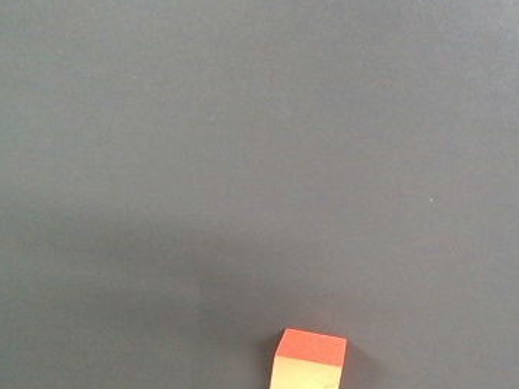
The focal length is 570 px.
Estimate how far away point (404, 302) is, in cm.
52.7
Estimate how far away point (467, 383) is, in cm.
54.4
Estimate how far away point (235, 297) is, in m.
0.54
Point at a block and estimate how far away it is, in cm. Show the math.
Pixel: (311, 359)
Edges: (273, 371), (339, 383)
Size in the image = √((339 − 273)² + (383 − 371)²) = 67 px
True size ≈ 5.9 cm
Distance from the camera = focal length × true size / size in the image = 570 × 5.9 / 67 = 50.2 cm
